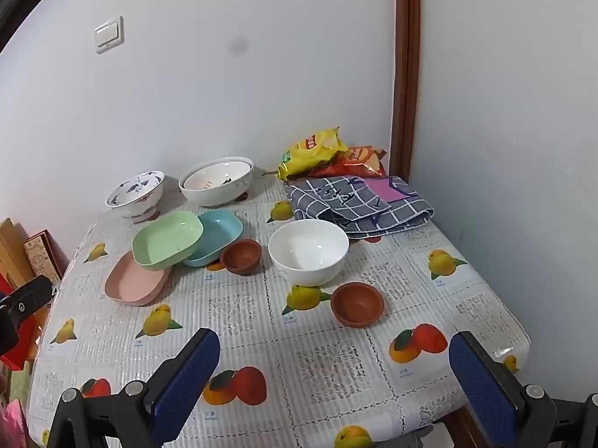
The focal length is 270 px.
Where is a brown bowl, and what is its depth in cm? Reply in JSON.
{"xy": [357, 303], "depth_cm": 37.9}
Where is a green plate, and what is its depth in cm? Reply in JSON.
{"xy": [169, 239], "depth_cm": 44.7}
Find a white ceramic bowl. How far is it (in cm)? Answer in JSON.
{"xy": [137, 188], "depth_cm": 60.1}
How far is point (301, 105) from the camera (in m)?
0.655
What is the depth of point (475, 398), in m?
0.078
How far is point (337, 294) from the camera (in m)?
0.370
